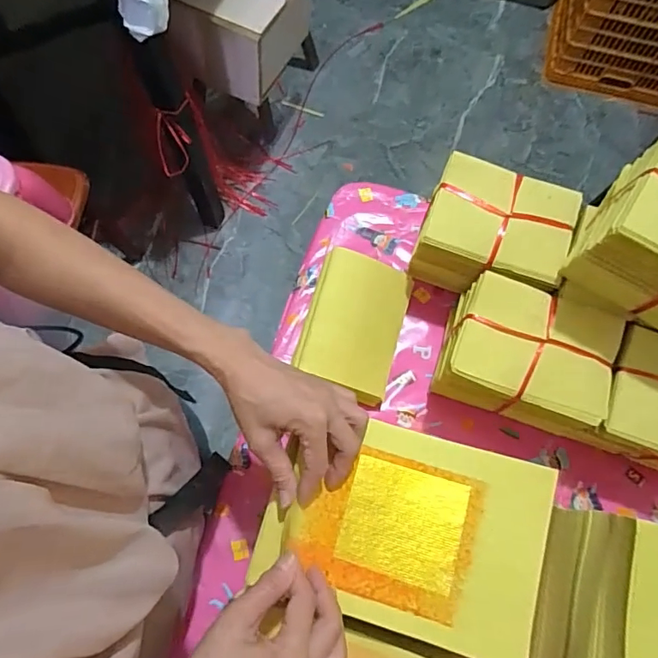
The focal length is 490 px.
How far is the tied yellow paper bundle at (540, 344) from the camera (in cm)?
57.1
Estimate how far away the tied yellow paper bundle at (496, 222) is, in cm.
60.4
